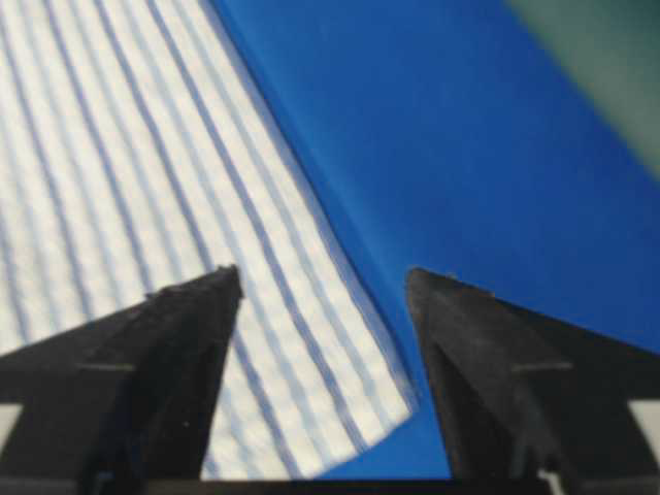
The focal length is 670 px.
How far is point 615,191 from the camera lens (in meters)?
0.32

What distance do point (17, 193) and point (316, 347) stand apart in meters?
0.16

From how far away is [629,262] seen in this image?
0.30m

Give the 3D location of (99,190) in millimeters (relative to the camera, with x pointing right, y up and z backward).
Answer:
(-109, 32, -323)

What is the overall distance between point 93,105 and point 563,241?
0.24m

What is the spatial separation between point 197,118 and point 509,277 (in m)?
0.17

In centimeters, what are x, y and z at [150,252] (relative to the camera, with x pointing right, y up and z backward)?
(-8.0, 0.2, -30.7)

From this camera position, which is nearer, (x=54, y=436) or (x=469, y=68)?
(x=54, y=436)

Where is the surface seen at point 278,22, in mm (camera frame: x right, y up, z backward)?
(-26, 131, -372)

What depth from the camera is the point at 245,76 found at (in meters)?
0.35

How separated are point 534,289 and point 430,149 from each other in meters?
0.09

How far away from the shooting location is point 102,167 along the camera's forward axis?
32.9 cm

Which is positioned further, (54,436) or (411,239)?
(411,239)

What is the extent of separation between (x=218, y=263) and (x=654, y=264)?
197 mm

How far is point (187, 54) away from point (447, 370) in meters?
0.28

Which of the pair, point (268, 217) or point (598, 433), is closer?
point (598, 433)

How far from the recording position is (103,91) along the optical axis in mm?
351

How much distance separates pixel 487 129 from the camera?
0.34 metres

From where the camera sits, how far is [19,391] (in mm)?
82

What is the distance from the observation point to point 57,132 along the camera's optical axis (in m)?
0.34

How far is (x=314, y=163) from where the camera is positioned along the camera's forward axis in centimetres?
32.8
